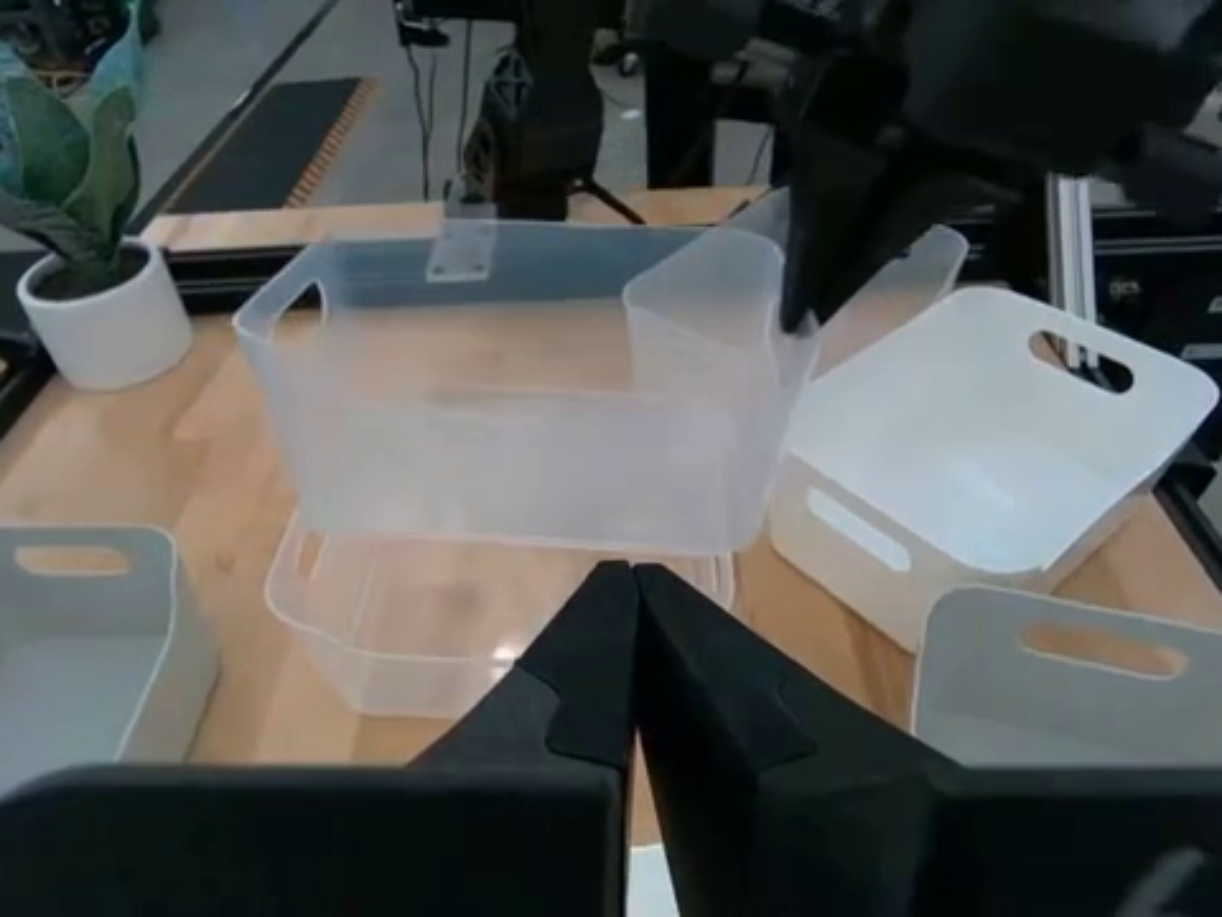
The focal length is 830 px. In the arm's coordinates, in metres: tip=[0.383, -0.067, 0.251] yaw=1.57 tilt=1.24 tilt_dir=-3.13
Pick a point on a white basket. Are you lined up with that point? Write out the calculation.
White basket: pixel (971, 462)
Where the gripper would land if it went straight down: below the image
Gap right in the image: about 0.220 m
Gap up in the image: about 0.296 m
Image right, in the arm's axes = (cos(yaw), sin(yaw)) = (cos(1.57), sin(1.57)) = (0.001, 1.000)
Image up, in the arm's axes = (-sin(yaw), cos(yaw)) = (-1.000, 0.001)
Move = gap right * image right + gap up * image up = 0.220 * (0.001, 1.000) + 0.296 * (-1.000, 0.001) = (-0.296, 0.220) m
Target = tip + move = (0.383, -0.067) + (-0.296, 0.220) = (0.087, 0.153) m
Distance to move = sqrt((-0.296)^2 + 0.220^2) = 0.369 m
Lined up (within 0.02 m)? 0.369 >= 0.02, so no
